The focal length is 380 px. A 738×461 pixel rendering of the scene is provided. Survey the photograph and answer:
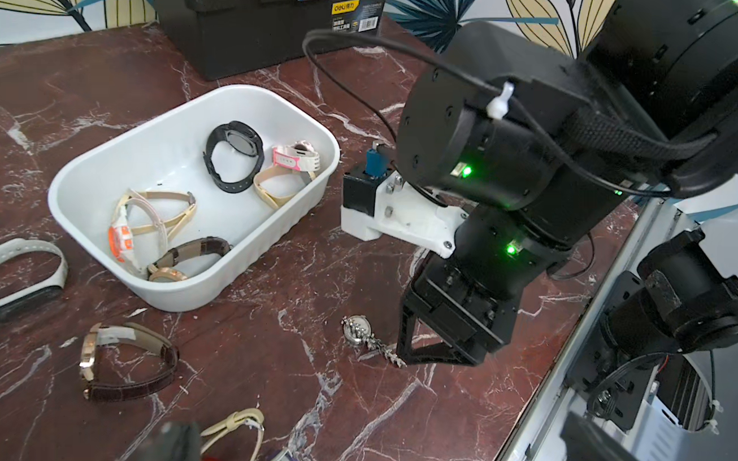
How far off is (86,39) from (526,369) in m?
0.686

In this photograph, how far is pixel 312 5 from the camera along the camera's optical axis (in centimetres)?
55.0

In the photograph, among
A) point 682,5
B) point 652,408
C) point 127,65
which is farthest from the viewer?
point 127,65

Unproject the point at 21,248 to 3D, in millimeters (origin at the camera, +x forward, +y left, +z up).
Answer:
(339, 303, -15)

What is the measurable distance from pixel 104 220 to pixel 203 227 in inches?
3.45

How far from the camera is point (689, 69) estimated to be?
14.0 cm

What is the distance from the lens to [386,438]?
1.070 ft

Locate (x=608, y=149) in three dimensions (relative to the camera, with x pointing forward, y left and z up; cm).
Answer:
(15.9, -10.3, 3.2)

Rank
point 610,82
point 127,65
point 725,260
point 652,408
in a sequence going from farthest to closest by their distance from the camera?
1. point 127,65
2. point 652,408
3. point 725,260
4. point 610,82

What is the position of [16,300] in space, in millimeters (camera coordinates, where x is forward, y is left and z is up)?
(307, 276, -51)

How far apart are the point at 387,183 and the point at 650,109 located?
0.153 meters

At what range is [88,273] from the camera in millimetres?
349

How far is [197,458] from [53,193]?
0.309 metres

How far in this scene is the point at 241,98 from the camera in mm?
447

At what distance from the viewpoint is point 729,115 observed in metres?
0.134

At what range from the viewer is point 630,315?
15.68 inches

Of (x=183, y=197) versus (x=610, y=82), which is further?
(x=183, y=197)

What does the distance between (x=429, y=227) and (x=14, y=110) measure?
485 millimetres

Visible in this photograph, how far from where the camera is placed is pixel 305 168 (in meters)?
0.428

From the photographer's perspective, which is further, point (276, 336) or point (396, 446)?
point (276, 336)

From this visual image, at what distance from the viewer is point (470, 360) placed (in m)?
0.254

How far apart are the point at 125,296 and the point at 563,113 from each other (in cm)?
36.7

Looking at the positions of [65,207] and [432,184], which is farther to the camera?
[65,207]
